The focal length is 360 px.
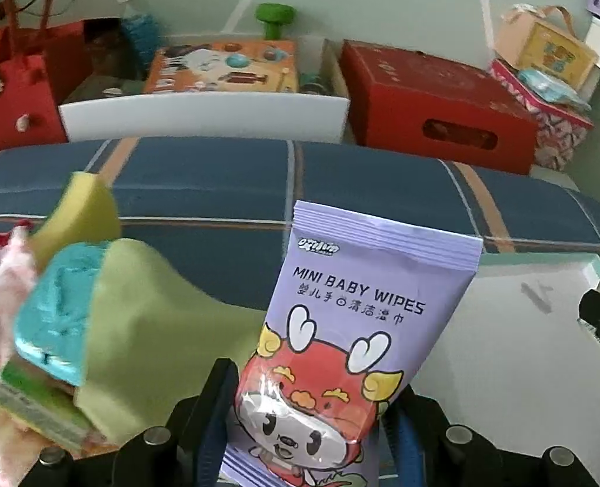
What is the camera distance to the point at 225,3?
587 mm

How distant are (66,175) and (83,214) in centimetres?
17.5

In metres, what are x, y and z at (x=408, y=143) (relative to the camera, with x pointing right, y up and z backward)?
(0.166, 0.157, -0.526)

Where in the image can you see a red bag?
(4,100)

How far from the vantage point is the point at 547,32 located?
1.657 ft

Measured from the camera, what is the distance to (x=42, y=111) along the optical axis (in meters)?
0.408

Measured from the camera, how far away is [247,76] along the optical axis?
496mm

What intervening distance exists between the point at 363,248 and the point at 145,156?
0.362 metres

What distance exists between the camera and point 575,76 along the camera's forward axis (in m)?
0.570

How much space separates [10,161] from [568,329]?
2.278ft

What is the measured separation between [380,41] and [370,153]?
393 millimetres

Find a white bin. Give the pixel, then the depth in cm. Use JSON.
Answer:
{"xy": [205, 120], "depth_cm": 44.3}

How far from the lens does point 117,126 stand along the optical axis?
0.435 m

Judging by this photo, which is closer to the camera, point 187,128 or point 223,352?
point 223,352

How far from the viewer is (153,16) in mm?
582

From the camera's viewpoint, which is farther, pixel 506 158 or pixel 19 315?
pixel 506 158

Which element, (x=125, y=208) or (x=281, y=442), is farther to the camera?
(x=125, y=208)

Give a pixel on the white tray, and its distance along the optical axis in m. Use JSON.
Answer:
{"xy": [540, 370], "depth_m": 0.246}

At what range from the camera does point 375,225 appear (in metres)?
0.101

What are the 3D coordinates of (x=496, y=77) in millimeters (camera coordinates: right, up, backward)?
(423, 372, -649)
